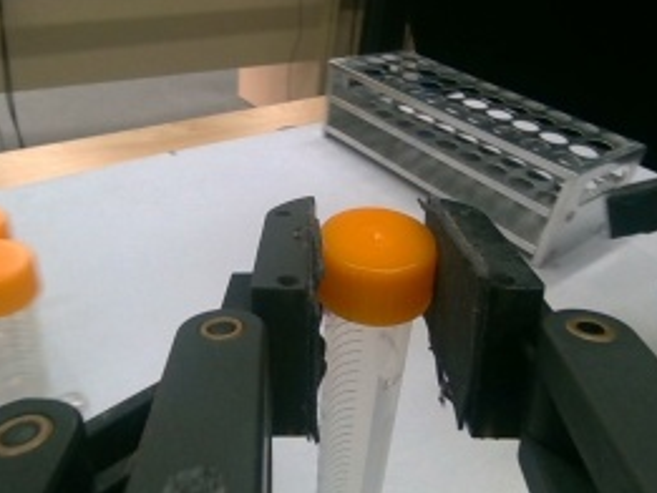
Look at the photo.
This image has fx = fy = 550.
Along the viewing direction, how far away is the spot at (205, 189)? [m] 0.420
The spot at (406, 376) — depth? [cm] 29.0
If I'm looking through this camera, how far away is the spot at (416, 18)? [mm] 1519
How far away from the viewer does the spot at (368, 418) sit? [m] 0.107
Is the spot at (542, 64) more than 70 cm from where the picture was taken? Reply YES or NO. YES
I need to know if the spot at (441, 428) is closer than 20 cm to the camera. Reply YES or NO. NO
